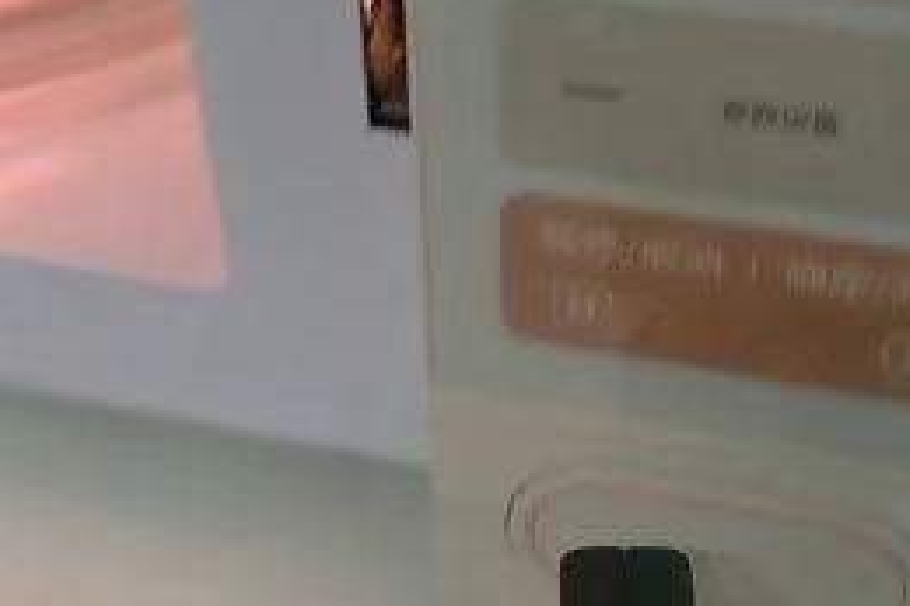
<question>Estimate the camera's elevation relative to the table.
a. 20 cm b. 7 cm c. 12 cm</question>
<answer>a.</answer>
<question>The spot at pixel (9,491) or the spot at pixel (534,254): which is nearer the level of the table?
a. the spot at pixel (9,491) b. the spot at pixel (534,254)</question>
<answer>a.</answer>
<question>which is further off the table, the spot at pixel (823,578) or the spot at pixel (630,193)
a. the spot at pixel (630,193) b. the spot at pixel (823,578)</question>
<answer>a.</answer>
